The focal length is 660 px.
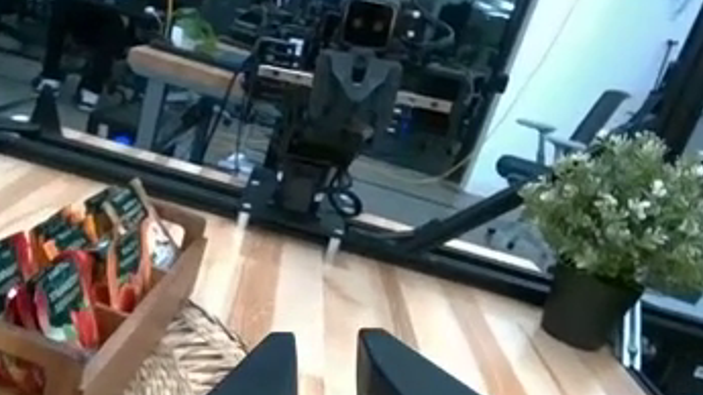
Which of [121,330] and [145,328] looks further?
[145,328]

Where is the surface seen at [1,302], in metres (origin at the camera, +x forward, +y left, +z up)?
(0.315, 0.179, -0.053)

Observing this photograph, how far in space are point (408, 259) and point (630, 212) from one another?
24.9 centimetres

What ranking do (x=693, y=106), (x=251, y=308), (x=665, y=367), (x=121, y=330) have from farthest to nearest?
(x=665, y=367) > (x=693, y=106) > (x=251, y=308) > (x=121, y=330)

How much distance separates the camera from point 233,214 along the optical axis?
759 mm

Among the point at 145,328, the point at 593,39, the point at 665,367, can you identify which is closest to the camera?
the point at 145,328

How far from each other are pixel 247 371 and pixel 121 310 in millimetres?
322

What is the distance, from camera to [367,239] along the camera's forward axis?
0.78m

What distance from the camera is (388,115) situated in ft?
1.90

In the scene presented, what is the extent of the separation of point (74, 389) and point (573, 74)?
4.32 metres

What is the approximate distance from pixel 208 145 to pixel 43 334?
302.9 centimetres

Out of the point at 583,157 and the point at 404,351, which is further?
the point at 583,157

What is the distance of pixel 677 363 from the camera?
2.756 ft

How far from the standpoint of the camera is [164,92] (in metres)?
2.18

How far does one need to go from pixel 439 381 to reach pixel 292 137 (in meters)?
0.66

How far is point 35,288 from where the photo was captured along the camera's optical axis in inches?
12.14

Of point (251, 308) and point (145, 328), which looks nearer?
point (145, 328)

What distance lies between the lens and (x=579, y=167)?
0.69 metres

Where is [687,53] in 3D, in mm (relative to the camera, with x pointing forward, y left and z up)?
(745, -345, 147)

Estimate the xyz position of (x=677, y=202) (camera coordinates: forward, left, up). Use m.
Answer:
(0.652, -0.299, -0.007)

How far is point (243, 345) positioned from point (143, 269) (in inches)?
4.17

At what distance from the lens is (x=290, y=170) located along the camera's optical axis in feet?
2.46

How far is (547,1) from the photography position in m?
4.21
